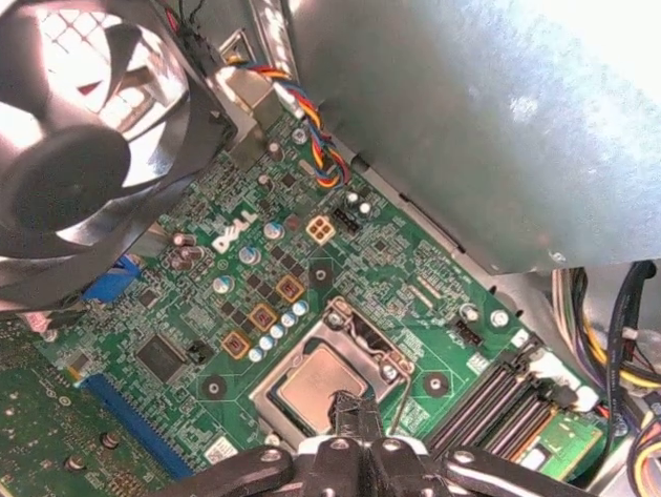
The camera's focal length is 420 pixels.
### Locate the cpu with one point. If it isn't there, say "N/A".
column 312, row 384

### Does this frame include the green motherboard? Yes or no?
yes

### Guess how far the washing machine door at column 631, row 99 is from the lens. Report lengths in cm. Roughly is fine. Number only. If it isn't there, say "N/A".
N/A

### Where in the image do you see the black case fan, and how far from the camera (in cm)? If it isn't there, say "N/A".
column 71, row 163, 11 cm

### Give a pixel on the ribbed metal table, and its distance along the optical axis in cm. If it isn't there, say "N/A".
N/A

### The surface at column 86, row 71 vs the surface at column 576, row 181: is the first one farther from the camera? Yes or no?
yes

